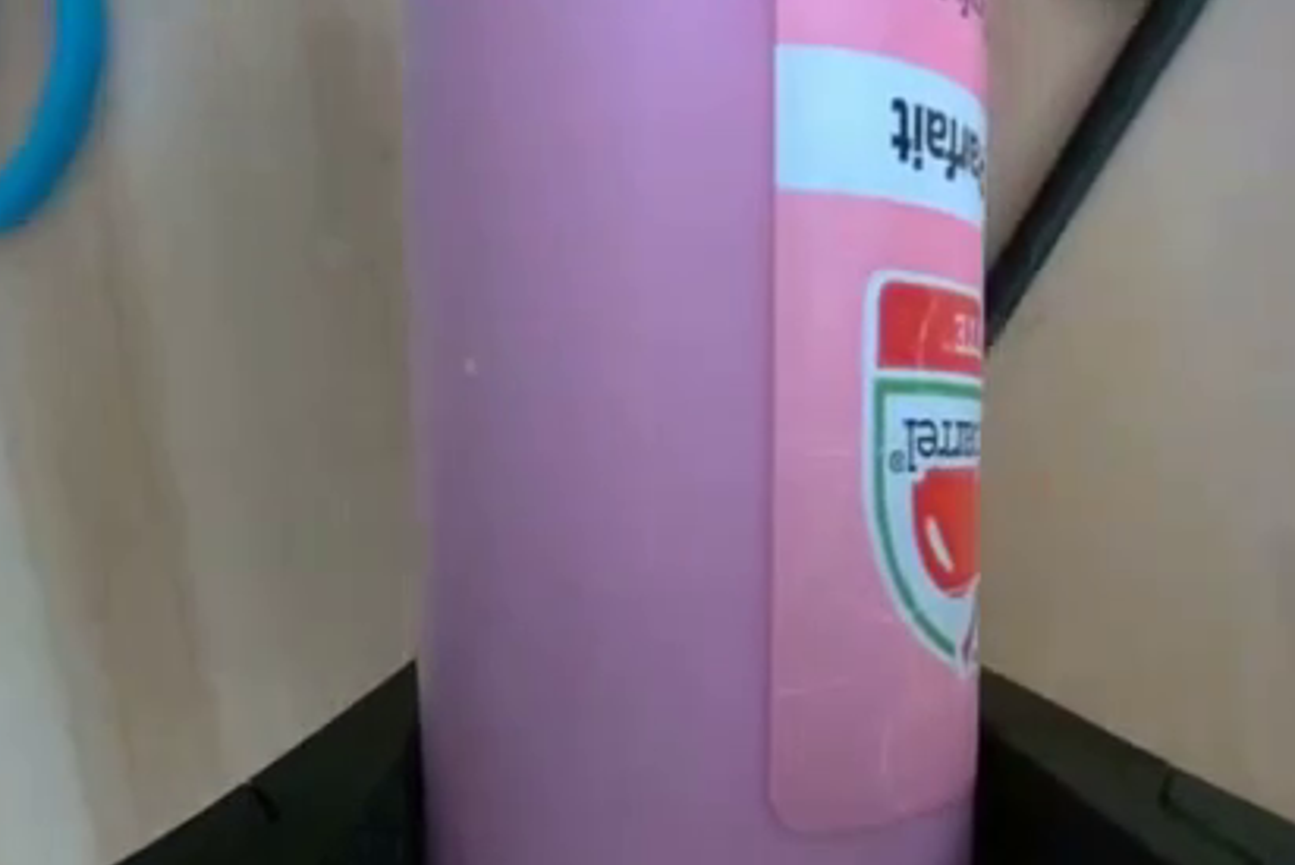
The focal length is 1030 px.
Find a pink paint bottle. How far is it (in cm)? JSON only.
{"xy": [680, 470], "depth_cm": 7.0}
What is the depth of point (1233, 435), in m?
0.121
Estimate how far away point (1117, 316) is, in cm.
12.3
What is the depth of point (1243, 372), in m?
0.121
